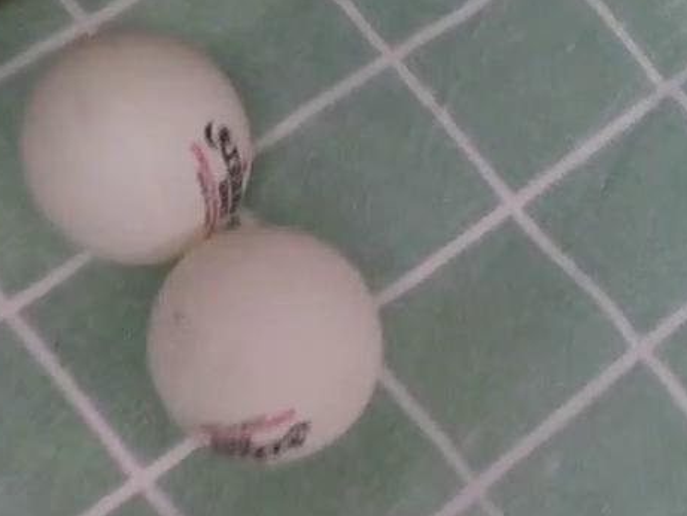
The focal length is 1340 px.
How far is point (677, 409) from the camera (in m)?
0.268
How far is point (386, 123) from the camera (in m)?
0.274
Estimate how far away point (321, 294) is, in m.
0.223
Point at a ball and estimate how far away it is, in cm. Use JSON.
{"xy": [139, 148], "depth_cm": 22.3}
